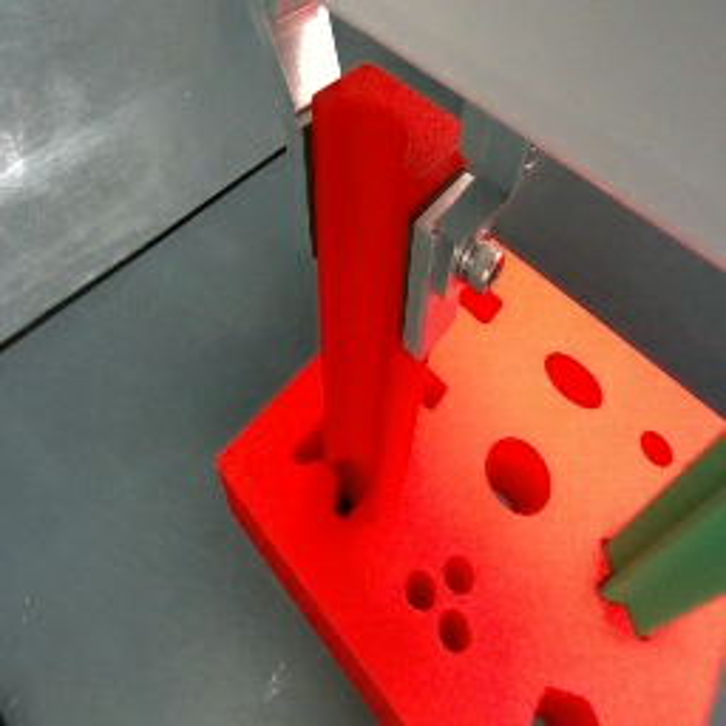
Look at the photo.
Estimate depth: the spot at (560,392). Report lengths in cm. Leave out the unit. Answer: 29.9
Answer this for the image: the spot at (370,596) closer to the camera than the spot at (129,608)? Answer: yes
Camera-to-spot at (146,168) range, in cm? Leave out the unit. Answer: 37.0
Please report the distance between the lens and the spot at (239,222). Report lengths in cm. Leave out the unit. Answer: 39.7
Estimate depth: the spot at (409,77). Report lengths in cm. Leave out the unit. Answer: 40.3
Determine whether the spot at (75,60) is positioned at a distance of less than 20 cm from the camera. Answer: no
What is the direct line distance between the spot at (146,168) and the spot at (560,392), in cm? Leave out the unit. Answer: 35.1
